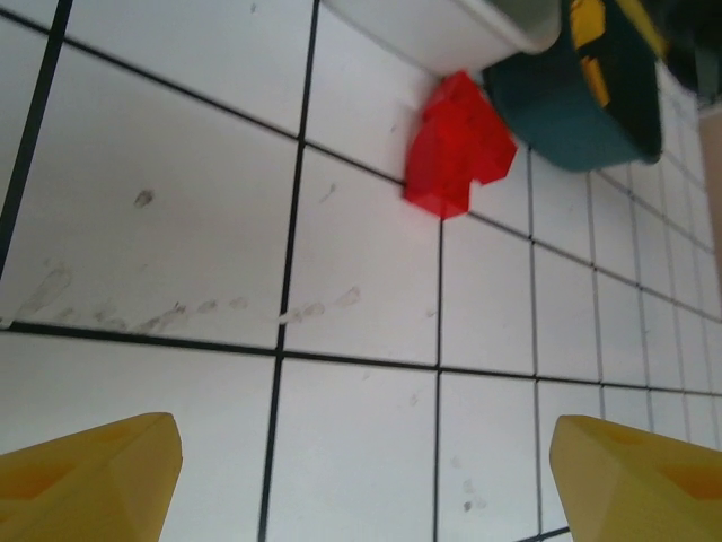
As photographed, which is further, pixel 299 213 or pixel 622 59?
pixel 622 59

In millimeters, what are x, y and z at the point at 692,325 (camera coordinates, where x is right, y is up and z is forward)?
(405, -63, 536)

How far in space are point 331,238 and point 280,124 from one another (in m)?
0.058

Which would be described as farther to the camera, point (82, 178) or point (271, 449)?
point (271, 449)

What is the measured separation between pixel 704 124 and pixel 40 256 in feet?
3.071

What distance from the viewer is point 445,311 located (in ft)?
0.849

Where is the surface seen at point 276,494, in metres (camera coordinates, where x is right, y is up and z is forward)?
(-0.033, -0.089, 0.179)

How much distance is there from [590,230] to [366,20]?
0.277 meters

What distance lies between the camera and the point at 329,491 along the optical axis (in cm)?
19.4

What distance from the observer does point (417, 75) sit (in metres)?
0.275

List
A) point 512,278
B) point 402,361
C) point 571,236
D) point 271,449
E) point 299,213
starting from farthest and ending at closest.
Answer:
point 571,236
point 512,278
point 402,361
point 299,213
point 271,449

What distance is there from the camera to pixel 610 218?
43.0 centimetres

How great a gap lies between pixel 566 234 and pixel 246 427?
30.3 centimetres

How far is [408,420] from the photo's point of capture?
0.752 feet

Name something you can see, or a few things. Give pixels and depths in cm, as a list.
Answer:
- red lego (457, 147): 24.1 cm

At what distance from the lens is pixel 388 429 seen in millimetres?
220

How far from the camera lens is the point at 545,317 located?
1.074 ft

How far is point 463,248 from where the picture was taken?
0.911 ft
